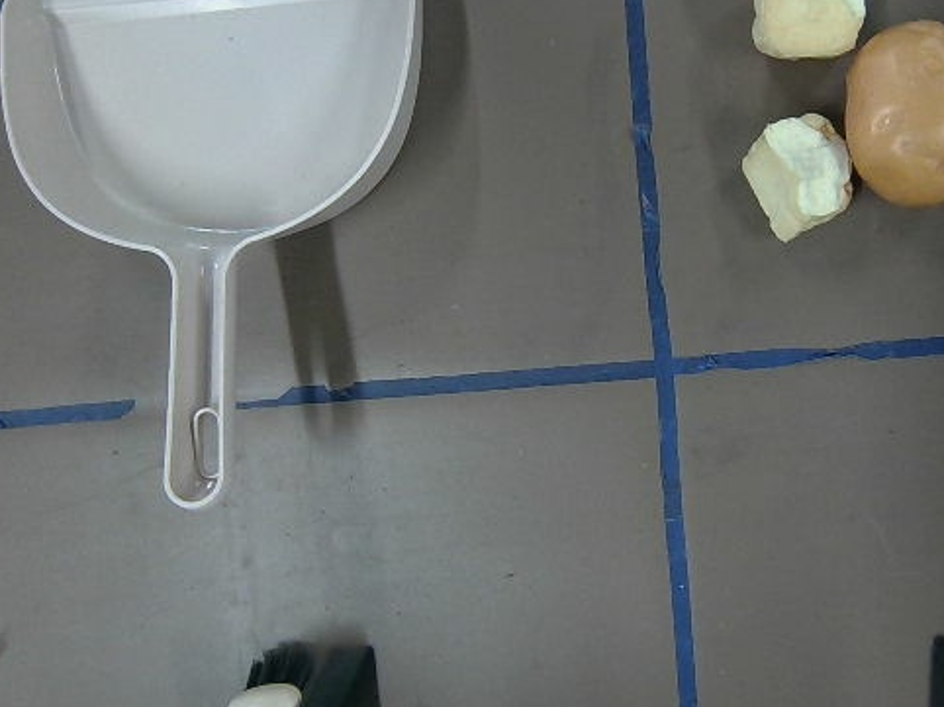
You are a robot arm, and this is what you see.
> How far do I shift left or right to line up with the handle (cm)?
Left 20.4 cm.
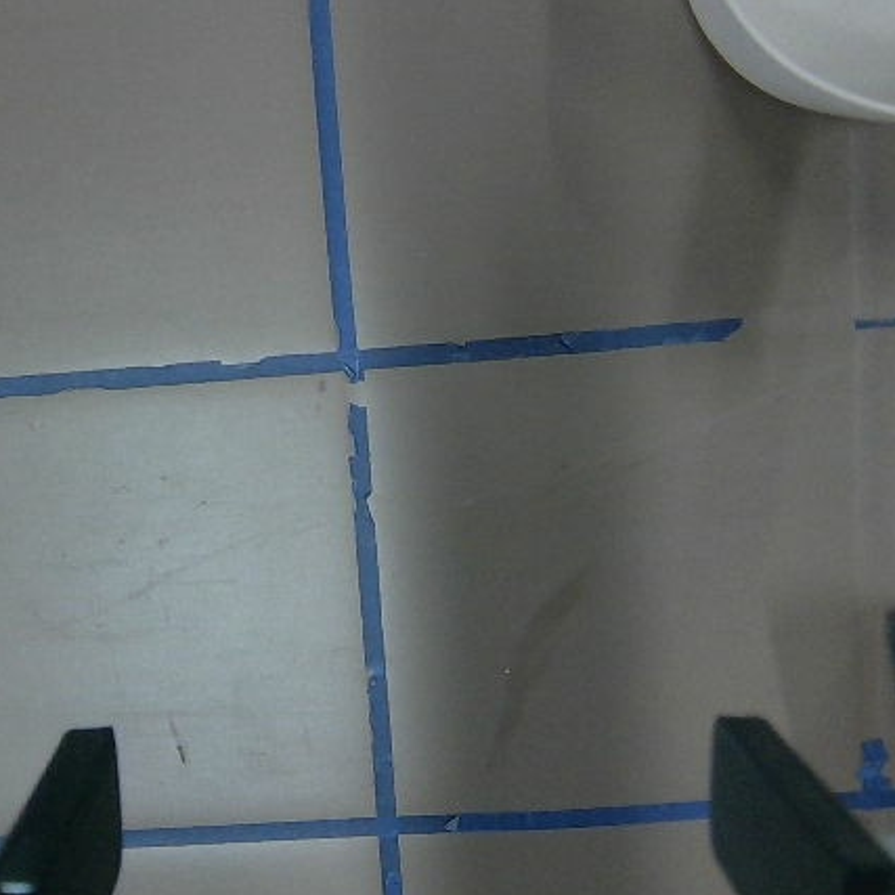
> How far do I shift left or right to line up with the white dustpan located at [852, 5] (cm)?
Right 22.1 cm.
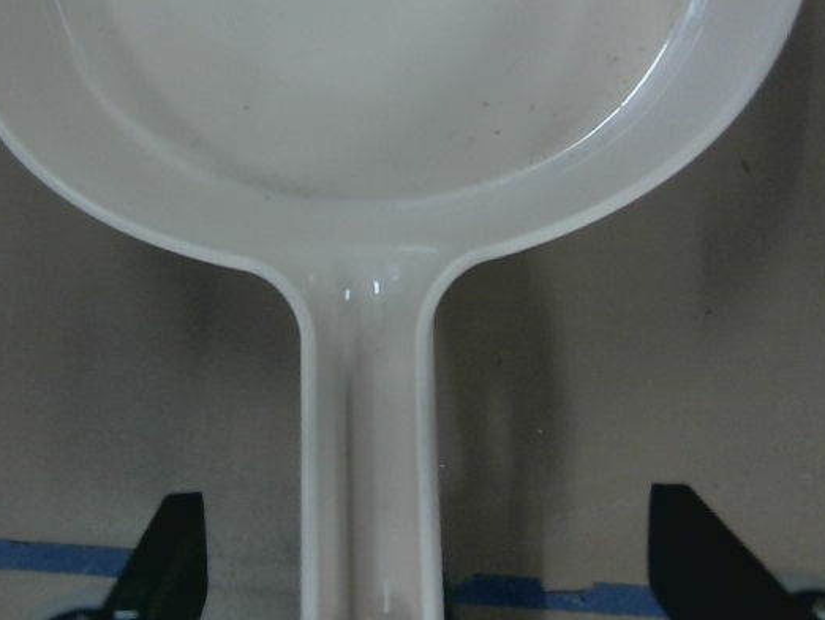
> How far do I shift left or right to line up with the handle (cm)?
Left 1.0 cm.
